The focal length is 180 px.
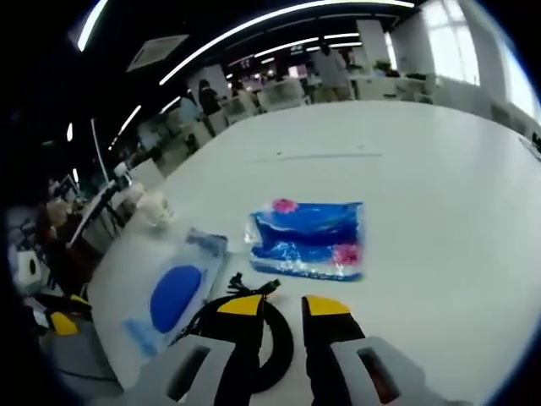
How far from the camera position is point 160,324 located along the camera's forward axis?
6.45 inches

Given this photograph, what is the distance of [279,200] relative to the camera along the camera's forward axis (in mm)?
271

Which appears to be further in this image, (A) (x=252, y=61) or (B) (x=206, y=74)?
(B) (x=206, y=74)

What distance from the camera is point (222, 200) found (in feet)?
1.132

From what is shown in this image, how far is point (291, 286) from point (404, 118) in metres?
0.597

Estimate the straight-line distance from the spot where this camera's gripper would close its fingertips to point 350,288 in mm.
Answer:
69

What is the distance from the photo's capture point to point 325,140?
41.0 cm

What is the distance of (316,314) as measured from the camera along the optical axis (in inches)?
3.20

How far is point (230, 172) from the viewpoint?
43.9 centimetres

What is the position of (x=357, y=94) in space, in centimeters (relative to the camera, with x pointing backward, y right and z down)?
(-216.7, 122.5, -183.7)

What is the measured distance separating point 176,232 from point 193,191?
14.6cm

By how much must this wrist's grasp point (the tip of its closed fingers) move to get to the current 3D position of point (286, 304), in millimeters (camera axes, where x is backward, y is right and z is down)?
(-37, -3, 39)

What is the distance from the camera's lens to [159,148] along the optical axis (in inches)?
153.51

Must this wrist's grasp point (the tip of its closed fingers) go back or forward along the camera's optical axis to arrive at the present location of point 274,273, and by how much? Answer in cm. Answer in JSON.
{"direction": "forward", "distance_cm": 6.9}

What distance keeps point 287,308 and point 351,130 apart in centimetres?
45.2

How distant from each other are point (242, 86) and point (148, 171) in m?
1.941

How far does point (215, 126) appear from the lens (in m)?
2.965

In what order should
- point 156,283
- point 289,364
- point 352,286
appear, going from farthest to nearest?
point 156,283 > point 352,286 > point 289,364

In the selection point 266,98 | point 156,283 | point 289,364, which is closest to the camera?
point 289,364

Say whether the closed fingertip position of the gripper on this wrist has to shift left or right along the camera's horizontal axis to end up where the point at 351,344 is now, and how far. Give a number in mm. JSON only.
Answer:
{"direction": "right", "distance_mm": 18}

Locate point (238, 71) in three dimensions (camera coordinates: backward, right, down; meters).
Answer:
(-2.522, -0.745, -2.612)

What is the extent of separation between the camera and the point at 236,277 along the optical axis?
0.617 ft

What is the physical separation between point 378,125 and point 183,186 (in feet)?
1.994

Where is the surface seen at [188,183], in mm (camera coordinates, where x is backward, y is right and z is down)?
(-490, -272, -87)

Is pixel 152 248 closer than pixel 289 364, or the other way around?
pixel 289 364

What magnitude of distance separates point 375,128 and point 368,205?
318 millimetres
